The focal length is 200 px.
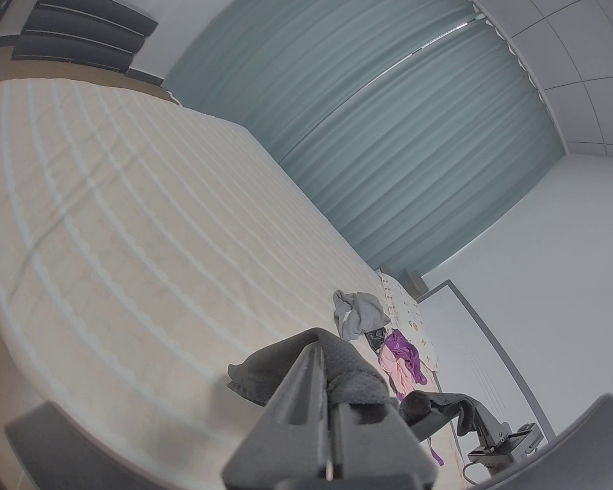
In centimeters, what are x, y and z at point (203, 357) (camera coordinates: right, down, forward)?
(-16.1, 17.1, 27.0)

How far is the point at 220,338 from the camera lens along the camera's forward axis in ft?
1.031

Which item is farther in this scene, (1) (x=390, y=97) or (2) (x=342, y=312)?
(1) (x=390, y=97)

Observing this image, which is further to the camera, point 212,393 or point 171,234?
point 171,234

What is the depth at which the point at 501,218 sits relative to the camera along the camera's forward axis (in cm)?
138.5

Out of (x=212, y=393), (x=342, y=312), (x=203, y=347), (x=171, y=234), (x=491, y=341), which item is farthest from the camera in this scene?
(x=491, y=341)

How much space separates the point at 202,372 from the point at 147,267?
0.612ft

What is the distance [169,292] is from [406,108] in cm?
184.4

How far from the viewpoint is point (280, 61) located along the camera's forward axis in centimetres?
133.2

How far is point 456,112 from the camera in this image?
3.946 ft

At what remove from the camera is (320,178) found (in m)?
1.647

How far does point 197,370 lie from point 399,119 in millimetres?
1850

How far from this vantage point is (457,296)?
125.8cm

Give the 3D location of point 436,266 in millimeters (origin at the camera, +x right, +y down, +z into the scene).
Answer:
(1271, 217, 1721)

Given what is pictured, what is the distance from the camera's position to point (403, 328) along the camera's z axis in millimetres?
951

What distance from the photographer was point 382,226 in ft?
5.569

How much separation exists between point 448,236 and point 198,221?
1.960 meters

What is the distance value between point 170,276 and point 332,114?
5.344 ft

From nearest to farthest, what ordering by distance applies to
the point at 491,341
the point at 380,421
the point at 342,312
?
the point at 380,421 → the point at 342,312 → the point at 491,341

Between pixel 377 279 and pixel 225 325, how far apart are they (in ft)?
4.206

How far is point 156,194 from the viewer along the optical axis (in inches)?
15.02

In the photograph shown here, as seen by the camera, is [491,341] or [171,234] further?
[491,341]

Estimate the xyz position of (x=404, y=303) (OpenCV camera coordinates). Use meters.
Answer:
(0.625, 0.379, 1.173)
